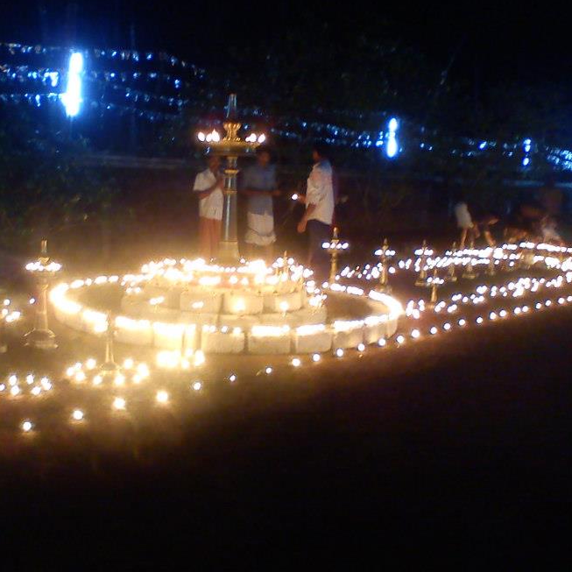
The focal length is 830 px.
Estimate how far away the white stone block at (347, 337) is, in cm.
820.3
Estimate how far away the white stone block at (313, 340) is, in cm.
799.2
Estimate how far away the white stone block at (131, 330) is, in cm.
817.2
